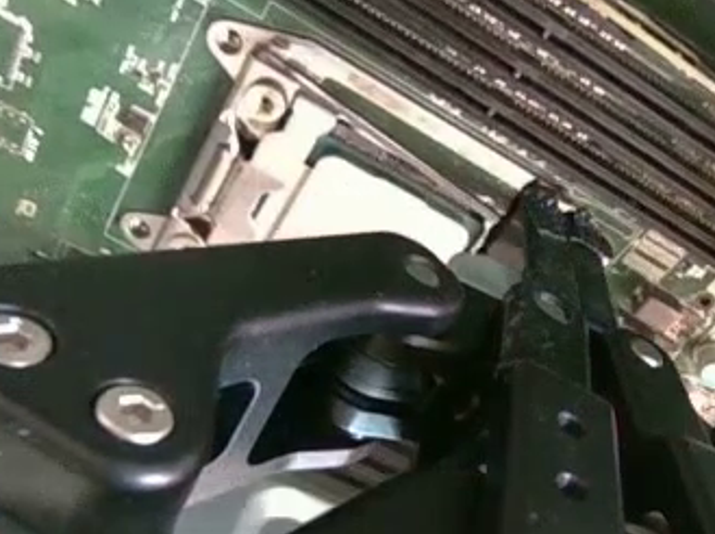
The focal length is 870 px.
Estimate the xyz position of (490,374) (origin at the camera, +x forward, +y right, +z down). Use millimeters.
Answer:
(105, 16, 13)

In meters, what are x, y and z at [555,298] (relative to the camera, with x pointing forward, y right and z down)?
(0.120, 0.028, 0.004)

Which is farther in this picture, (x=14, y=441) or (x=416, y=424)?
(x=416, y=424)

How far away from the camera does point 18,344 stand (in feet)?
0.25

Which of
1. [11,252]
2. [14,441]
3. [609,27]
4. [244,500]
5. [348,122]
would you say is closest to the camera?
[14,441]

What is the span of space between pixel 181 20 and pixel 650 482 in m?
0.14

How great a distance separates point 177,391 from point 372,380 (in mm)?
36

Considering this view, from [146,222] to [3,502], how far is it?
0.15 metres

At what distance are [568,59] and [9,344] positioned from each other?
0.13 meters

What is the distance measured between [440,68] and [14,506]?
13.0cm

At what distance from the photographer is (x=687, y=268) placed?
7.82 inches

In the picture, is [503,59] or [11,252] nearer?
[503,59]

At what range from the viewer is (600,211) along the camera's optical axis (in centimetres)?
19.5

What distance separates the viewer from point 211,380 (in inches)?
3.16

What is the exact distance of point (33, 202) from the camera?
0.22 meters

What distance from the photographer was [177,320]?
0.09 metres

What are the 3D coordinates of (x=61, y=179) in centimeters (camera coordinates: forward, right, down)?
(21.6, -6.9, -2.1)

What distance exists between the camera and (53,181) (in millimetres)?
217

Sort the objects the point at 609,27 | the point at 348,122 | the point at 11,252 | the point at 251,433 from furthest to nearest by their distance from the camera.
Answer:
1. the point at 11,252
2. the point at 348,122
3. the point at 609,27
4. the point at 251,433

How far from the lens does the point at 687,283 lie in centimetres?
20.1

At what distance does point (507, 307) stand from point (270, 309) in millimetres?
38

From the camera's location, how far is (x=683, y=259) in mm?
197

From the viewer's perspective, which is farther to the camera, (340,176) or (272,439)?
(340,176)
